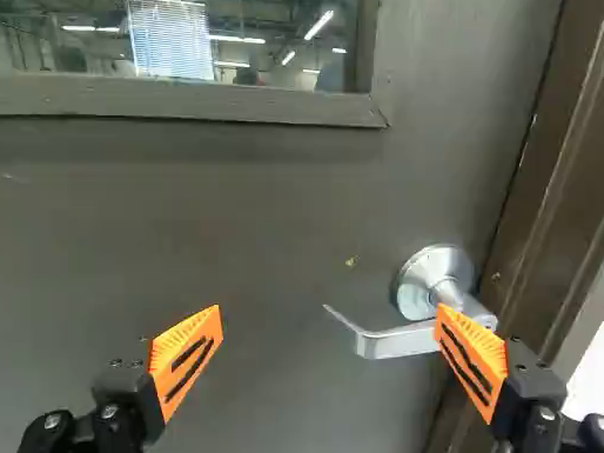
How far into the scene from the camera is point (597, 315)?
0.692 feet

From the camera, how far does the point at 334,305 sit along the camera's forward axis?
26.6cm

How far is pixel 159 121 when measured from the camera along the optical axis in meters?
0.192

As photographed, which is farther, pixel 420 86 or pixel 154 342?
pixel 420 86

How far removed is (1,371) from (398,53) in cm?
39.0

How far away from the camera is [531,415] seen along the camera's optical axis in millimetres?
90

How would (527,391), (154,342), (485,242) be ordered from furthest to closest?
(485,242) → (154,342) → (527,391)

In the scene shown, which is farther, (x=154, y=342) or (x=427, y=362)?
(x=427, y=362)

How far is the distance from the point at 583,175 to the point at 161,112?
302 mm

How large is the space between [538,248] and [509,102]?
0.129 meters

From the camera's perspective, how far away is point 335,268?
0.829 feet

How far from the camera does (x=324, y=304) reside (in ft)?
0.864

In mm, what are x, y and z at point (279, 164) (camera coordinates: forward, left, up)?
(214, 17, 45)

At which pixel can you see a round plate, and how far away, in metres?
(420, 282), 0.263 metres

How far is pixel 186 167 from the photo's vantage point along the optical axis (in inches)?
8.02

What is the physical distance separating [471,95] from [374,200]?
11.2cm

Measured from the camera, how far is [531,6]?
20.6 cm

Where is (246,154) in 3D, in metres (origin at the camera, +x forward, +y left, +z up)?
(0.208, 0.040, 0.050)
